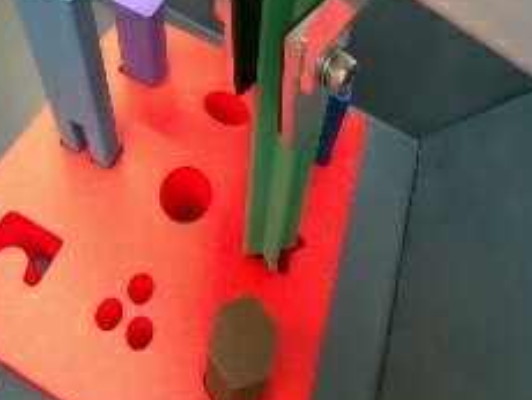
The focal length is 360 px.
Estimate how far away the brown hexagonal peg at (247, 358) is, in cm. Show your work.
Actual size ≈ 2.9 cm
Edge pixels: (208, 351), (274, 364)
Size in pixels = √((274 - 208)² + (364 - 351)²) = 67 px
Depth = focal length × actual size / size in pixels = 360 × 2.9 / 67 = 15.6 cm
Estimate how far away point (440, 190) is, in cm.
31.4
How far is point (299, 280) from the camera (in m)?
0.231
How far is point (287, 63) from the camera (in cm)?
13.4
